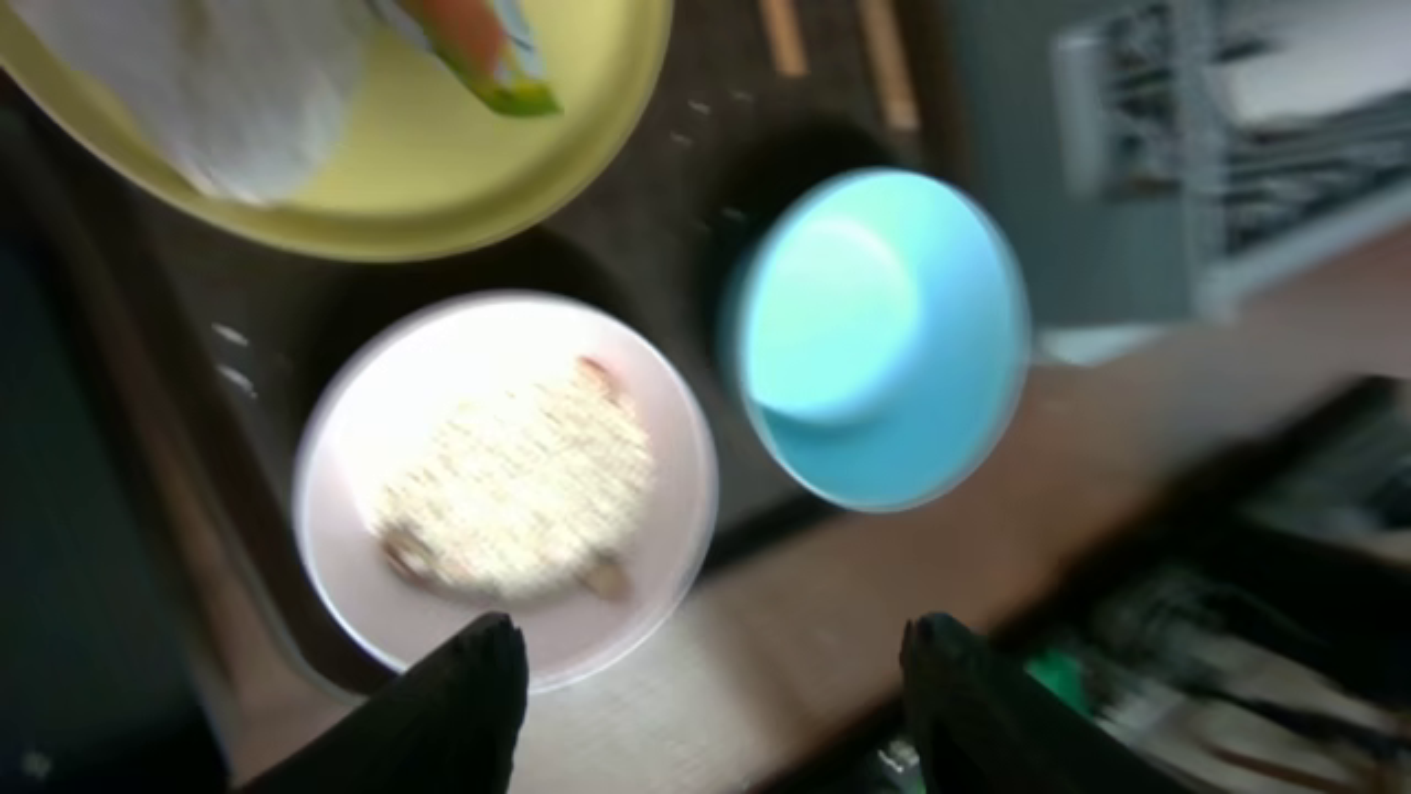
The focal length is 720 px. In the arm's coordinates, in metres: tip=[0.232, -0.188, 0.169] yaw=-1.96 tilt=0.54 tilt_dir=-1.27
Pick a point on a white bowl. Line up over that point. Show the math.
White bowl: at (508, 479)
Spot straight below the gripper: (508, 442)
Error right in the picture ≈ 0.000 m
Error up in the picture ≈ -0.013 m
Picture right, in the arm's axes = (cos(yaw), sin(yaw)) = (cos(-1.96), sin(-1.96)) = (-0.379, -0.925)
Picture up, in the arm's axes = (-sin(yaw), cos(yaw)) = (0.925, -0.379)
Move = error right · picture right + error up · picture up = 0.000 · (-0.379, -0.925) + (-0.013) · (0.925, -0.379) = (-0.012, 0.005) m
Target = tip + move = (0.232, -0.188) + (-0.012, 0.005) = (0.220, -0.183) m
Distance to move = √((-0.012)² + 0.005²) = 0.013 m
Lined up to begin with (within 0.02 m)? 0.013 < 0.02, so yes
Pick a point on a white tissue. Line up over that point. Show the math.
White tissue: at (210, 89)
Spot straight below the gripper: (508, 442)
Error right in the picture ≈ -0.079 m
Error up in the picture ≈ 0.107 m
Picture right, in the arm's axes = (cos(yaw), sin(yaw)) = (cos(-1.96), sin(-1.96)) = (-0.379, -0.925)
Picture up, in the arm's axes = (-sin(yaw), cos(yaw)) = (0.925, -0.379)
Move = error right · picture right + error up · picture up = -0.079 · (-0.379, -0.925) + 0.107 · (0.925, -0.379) = (0.129, 0.033) m
Target = tip + move = (0.232, -0.188) + (0.129, 0.033) = (0.361, -0.155) m
Distance to move = √(0.129² + 0.033²) = 0.133 m
Lined up to begin with (within 0.02 m)? 0.133 ≥ 0.02, so no
